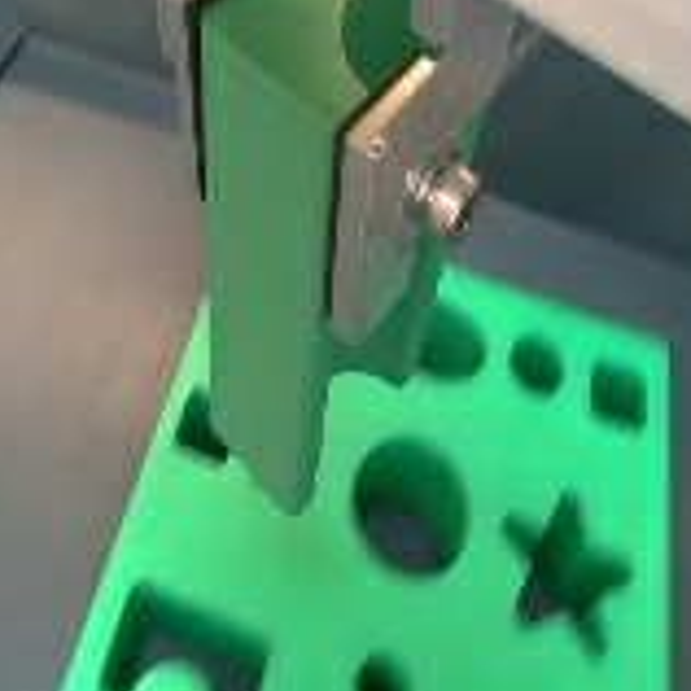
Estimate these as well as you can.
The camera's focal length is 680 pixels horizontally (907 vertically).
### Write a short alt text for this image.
Green gripper part above a shape-cutout board

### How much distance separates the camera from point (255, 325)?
15.4 cm

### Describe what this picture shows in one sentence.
A green piece attached to metal brackets with a bolt hangs over a bright green board with cut-out holes of various shapes, including a star and circles.

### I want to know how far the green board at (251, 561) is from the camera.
28.9 cm

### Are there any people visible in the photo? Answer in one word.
No

